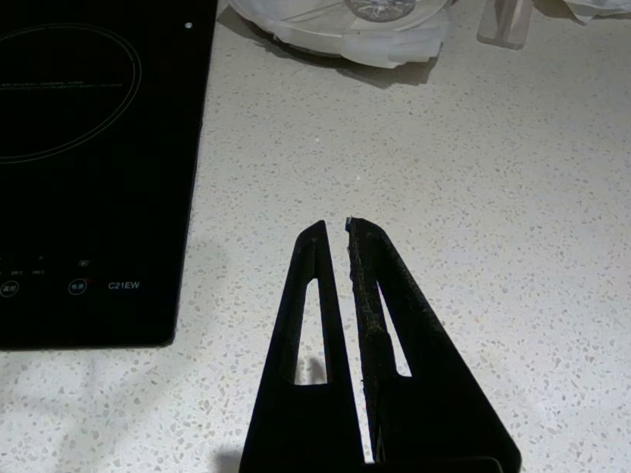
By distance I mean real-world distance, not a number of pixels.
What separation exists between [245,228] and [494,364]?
0.194 m

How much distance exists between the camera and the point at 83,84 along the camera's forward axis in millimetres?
446

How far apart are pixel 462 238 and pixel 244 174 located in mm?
176

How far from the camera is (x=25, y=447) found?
0.276 m

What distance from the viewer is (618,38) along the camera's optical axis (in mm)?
494

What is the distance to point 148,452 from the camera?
275 millimetres

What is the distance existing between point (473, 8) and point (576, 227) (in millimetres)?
279

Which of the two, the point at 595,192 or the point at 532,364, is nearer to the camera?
the point at 532,364

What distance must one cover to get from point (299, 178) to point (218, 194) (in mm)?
65

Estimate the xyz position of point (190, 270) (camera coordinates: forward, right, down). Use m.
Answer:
(0.343, -0.088, 0.024)

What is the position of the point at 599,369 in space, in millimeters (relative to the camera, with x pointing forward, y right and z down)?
(305, 178, 84)

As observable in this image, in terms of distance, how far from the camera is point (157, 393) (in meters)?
0.294

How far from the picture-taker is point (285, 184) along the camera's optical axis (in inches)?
15.24

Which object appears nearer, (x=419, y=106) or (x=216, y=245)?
(x=216, y=245)

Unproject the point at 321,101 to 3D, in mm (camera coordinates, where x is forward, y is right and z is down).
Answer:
(440, 5, -121)

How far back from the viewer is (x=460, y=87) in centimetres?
45.2

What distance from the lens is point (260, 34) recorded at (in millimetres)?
493

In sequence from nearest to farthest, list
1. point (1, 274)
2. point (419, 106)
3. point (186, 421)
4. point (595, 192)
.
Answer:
point (186, 421) → point (1, 274) → point (595, 192) → point (419, 106)

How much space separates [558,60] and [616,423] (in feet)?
1.118

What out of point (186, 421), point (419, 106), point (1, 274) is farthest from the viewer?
point (419, 106)

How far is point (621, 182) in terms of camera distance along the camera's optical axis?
391 mm

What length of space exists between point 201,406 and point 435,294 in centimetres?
16.9
